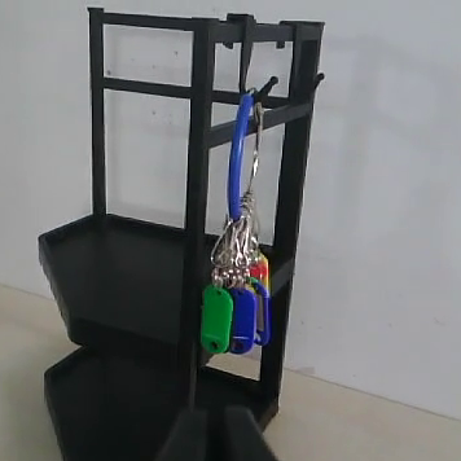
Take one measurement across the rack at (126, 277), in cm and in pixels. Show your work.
True span: about 24.5 cm
Edges: (39, 246), (292, 280)
Apparent span = sqrt((292 - 39)^2 + (280 - 246)^2) = 255 px
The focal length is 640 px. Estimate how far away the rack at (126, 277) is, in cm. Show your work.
Depth = focal length * true span / apparent span = 640 * 24.5 / 255 = 61.5 cm
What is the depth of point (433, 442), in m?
0.66
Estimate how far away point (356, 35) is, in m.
0.61
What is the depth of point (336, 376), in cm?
75.6
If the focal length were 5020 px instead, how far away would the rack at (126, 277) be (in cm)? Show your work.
Depth = focal length * true span / apparent span = 5020 * 24.5 / 255 = 482.3 cm
